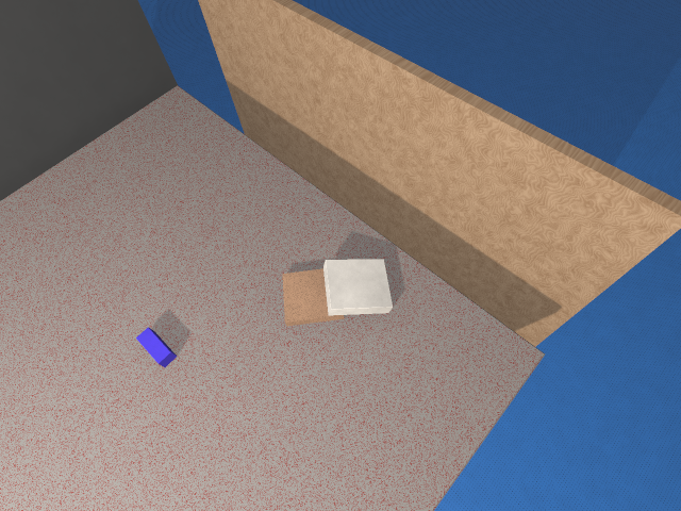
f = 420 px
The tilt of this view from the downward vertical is 29°.
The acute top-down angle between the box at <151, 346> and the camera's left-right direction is 42°.
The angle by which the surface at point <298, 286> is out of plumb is 90°.
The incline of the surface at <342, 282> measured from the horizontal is 13°.
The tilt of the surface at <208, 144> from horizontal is 0°.
